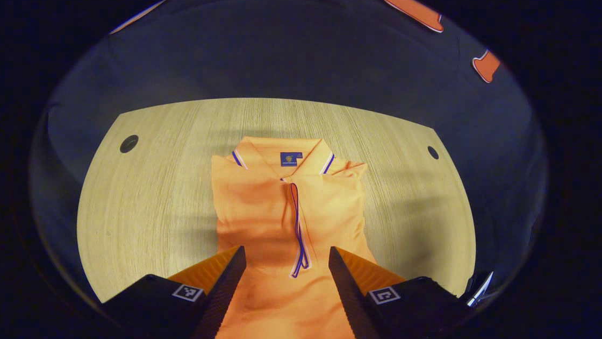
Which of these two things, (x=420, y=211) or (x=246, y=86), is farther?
(x=246, y=86)

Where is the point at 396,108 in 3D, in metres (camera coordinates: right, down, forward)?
(0.259, -0.188, 0.386)

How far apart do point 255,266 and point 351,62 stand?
0.419m

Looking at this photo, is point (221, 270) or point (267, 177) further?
point (267, 177)

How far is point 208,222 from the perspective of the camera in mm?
216

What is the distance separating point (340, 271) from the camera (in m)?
0.112

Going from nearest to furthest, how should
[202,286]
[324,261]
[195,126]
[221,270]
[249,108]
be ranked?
[202,286] → [221,270] → [324,261] → [195,126] → [249,108]

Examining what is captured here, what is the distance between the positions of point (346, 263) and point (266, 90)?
0.389 metres

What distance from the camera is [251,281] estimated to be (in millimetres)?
171

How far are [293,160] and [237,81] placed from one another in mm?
241

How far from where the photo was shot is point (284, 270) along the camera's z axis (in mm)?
186

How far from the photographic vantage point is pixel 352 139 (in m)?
0.352

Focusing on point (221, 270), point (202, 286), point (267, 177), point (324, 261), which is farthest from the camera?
point (267, 177)

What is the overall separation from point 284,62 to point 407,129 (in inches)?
15.41

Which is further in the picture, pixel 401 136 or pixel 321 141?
pixel 401 136

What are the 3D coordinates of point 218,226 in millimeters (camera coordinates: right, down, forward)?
(-113, 88, 205)

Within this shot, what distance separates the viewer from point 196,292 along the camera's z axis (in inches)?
2.15

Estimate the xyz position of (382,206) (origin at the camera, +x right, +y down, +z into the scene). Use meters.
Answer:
(0.144, 0.071, 0.272)

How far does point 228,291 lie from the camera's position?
3.23 inches

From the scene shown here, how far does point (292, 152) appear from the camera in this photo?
0.306 metres

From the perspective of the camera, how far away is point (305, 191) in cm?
24.9

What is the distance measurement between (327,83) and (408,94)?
208mm

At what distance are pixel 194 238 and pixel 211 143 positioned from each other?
199 millimetres
